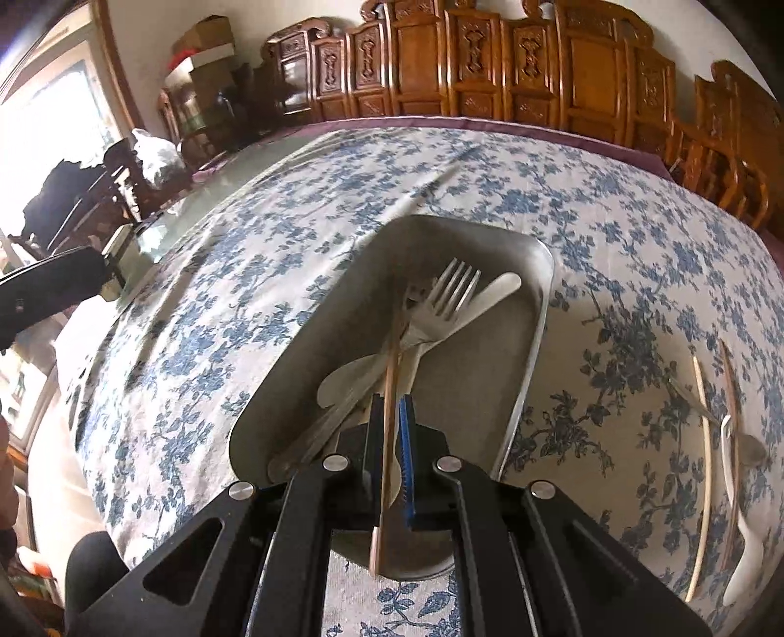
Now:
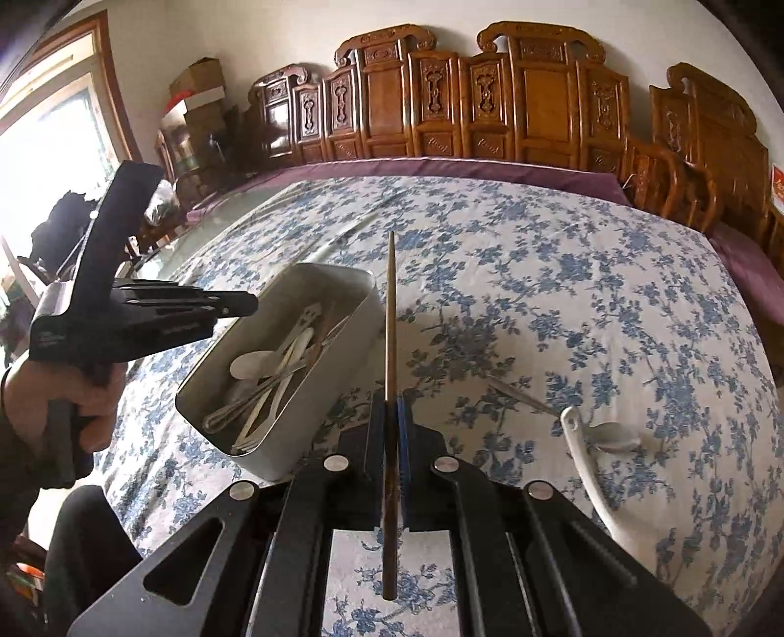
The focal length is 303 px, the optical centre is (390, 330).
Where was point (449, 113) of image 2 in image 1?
[490, 74]
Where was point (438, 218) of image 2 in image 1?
[536, 180]
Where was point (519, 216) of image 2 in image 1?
[617, 190]
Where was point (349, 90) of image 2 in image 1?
[377, 45]
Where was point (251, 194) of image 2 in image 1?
[270, 148]
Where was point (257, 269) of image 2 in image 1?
[309, 225]
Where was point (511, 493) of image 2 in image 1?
on the gripper
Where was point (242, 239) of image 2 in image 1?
[276, 190]
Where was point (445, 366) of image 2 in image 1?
[621, 372]
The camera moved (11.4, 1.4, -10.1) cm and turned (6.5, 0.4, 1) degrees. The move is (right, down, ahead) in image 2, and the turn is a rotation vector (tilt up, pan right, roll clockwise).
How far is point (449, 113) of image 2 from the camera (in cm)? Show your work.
Same point in image 1: (490, 74)
Lens distortion: too large to triangulate
Estimated depth ≈ 100.2 cm
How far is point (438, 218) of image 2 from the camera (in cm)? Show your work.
Same point in image 1: (536, 180)
Lens distortion: too large to triangulate
Estimated depth ≈ 46.2 cm
